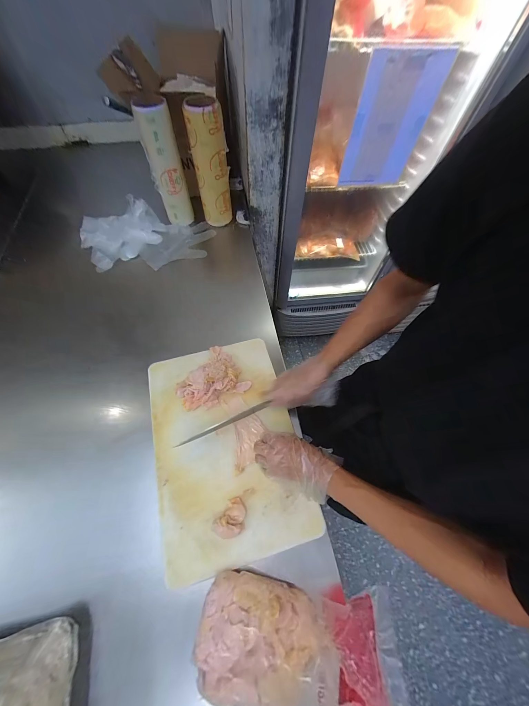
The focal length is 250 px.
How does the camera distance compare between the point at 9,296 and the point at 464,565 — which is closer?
the point at 464,565

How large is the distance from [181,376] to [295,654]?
52.5 centimetres

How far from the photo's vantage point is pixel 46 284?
0.974 meters

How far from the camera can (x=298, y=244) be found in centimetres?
115.6

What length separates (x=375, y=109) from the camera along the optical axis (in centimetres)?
64.2

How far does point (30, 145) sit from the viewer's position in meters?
1.146

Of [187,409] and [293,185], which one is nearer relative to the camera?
[187,409]

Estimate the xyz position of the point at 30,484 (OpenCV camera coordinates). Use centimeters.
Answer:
(-57.5, 32.4, 60.8)

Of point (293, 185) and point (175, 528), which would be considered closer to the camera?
point (175, 528)

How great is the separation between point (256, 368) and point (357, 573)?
1131mm

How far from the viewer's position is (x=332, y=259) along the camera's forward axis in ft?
4.040

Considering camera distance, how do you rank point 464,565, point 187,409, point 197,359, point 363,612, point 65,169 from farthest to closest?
point 65,169 > point 197,359 > point 187,409 > point 363,612 > point 464,565

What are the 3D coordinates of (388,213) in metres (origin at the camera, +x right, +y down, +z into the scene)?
(0.528, -0.594, 1.051)

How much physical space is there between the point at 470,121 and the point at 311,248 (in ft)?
1.989

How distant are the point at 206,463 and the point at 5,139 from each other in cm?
167.5

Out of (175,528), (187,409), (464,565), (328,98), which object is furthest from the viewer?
(328,98)

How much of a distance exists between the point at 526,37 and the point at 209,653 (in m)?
1.354

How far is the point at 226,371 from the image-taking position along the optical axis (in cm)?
58.1

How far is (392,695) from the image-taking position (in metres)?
0.355

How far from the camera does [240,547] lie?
44.2 cm

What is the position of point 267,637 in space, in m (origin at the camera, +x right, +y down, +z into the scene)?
(0.005, 0.438, 0.381)

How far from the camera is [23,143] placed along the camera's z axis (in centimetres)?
113.8

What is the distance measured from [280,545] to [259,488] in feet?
0.323
